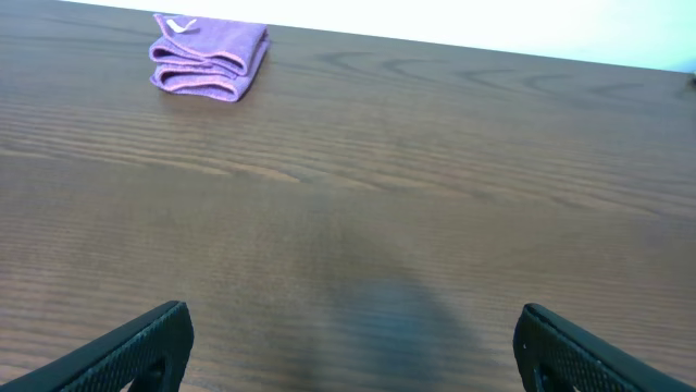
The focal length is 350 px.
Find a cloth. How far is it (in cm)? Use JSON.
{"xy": [207, 53], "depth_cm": 38.3}
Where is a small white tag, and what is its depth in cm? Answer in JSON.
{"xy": [172, 25], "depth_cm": 43.3}
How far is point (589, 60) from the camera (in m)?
0.600
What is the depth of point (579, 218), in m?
0.325
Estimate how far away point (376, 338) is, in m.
0.229
